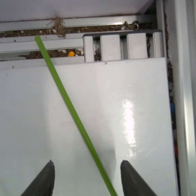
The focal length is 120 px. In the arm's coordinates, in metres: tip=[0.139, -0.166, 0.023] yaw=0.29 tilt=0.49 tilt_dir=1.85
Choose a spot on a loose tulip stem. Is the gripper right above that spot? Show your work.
Loose tulip stem: at (67, 100)
Spot straight below the gripper: (87, 159)
Offset right in the picture: about -0.019 m
Offset up in the picture: about 0.051 m
Picture right, in the arm's axes = (cos(yaw), sin(yaw)) = (cos(0.29), sin(0.29)) = (0.958, 0.286)
Picture up, in the arm's axes = (-sin(yaw), cos(yaw)) = (-0.286, 0.958)
Move = offset right * picture right + offset up * picture up = -0.019 * (0.958, 0.286) + 0.051 * (-0.286, 0.958) = (-0.033, 0.043) m
Target = tip + move = (0.139, -0.166) + (-0.033, 0.043) = (0.106, -0.123) m
Distance to move = sqrt((-0.033)^2 + 0.043^2) = 0.054 m
Lined up (within 0.02 m)? 0.054 >= 0.02, so no
